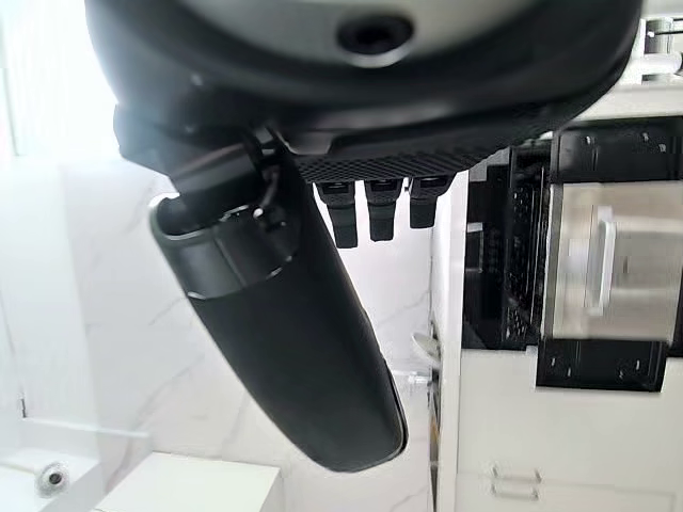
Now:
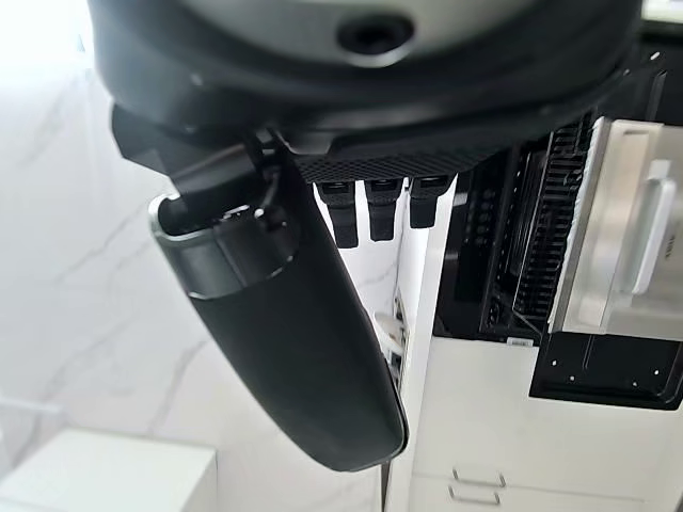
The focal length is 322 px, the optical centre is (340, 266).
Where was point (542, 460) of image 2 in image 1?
[573, 456]
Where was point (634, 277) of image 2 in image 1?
[598, 294]
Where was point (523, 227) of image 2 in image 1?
[525, 256]
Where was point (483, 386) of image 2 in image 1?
[511, 391]
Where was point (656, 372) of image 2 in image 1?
[637, 366]
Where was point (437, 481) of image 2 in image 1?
[480, 479]
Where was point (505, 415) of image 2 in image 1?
[533, 416]
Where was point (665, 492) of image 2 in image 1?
out of view
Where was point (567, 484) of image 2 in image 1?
[600, 479]
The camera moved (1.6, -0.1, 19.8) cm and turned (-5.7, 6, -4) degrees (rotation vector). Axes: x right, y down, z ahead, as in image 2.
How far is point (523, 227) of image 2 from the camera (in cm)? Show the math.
Same point in image 1: (525, 256)
Lens distortion: small
Corrected for the turn = (525, 256) rotated by (5.7, -6, 4) degrees = (485, 236)
Disparity in x = 485 − 523 = -38 px
Pixels from centre = 485 − 340 = 145 px
Depth = (focal length × move right − pixels from centre × move ahead) ÷ disparity = (322 × 1.6 − 145 × 19.8) ÷ (-38) = (515.2 − 2871) ÷ (-38) = -2355.8 ÷ (-38) = 62.0 cm
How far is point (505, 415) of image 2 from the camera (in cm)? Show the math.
Same point in image 1: (533, 416)
Lens distortion: small
Corrected for the turn = (533, 416) rotated by (5.7, -6, 4) degrees = (475, 383)
Disparity in y = 383 − 415 = -32 px
Pixels from centre = 383 − 266 = 117 px
Depth = (focal length × move down − pixels from centre × move ahead) ÷ disparity = (322 × (-0.1) − 117 × 19.8) ÷ (-32) = (-32.2 − 2316.6) ÷ (-32) = -2348.8 ÷ (-32) = 73.4 cm
